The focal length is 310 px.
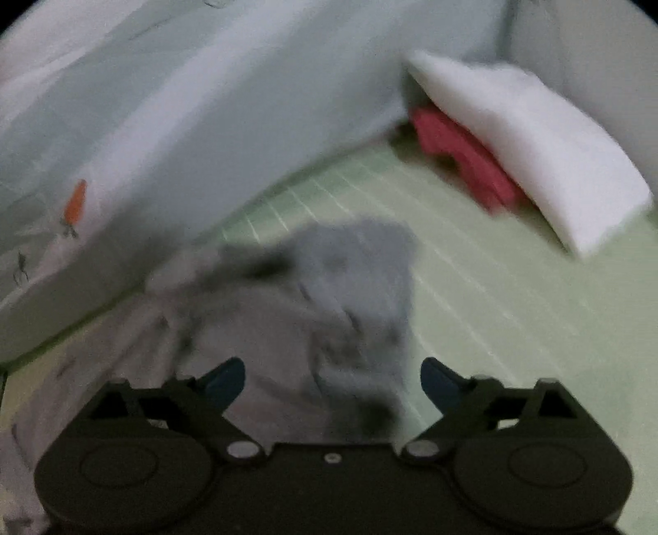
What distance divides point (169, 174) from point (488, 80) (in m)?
0.391

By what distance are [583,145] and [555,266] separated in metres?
0.154

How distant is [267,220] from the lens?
1.255 ft

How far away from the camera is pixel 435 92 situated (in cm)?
34.0

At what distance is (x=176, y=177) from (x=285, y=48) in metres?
0.173

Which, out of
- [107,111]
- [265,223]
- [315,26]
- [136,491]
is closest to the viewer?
[136,491]

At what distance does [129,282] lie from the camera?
0.332 m

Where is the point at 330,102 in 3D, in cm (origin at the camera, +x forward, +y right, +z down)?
(32.0, -0.8, -21.7)

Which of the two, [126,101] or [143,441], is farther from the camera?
[126,101]

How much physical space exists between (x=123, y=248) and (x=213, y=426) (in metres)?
0.323

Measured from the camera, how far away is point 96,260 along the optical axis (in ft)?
0.909

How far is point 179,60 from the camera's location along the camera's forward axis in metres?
0.197

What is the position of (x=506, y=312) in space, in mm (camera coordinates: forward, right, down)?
(234, 145, 23)

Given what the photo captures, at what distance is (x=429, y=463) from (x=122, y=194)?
13.14 inches

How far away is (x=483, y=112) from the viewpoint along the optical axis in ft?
0.934

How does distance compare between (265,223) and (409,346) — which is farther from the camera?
(265,223)

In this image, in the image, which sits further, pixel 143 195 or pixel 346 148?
pixel 346 148

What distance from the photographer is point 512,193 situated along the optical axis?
11.48 inches

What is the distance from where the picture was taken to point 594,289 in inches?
8.75

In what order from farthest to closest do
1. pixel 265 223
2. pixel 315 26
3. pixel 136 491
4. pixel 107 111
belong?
pixel 265 223, pixel 315 26, pixel 107 111, pixel 136 491

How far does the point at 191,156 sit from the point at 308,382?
244 mm

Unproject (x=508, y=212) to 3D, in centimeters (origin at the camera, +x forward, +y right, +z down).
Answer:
(30.9, 19.8, -8.4)

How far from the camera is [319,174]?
0.435 meters
